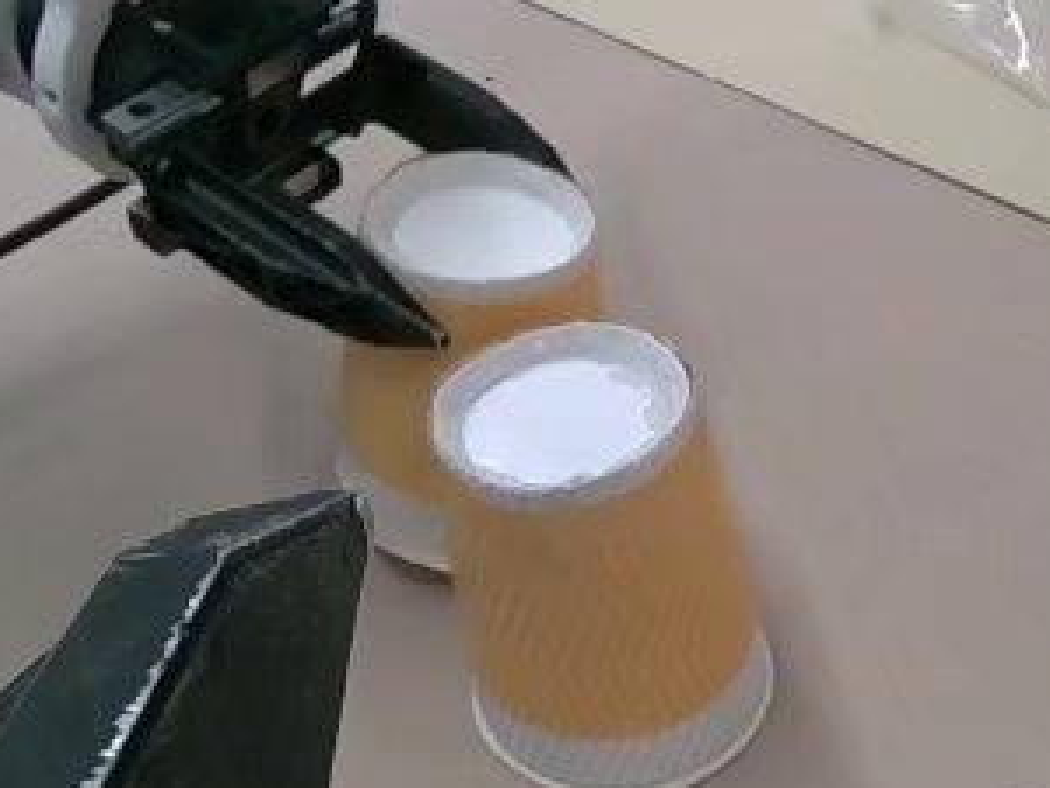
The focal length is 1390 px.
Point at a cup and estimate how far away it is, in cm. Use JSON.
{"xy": [621, 663], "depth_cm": 28.2}
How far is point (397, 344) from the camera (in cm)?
31.7
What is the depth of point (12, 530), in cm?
38.5
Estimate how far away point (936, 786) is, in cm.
30.1
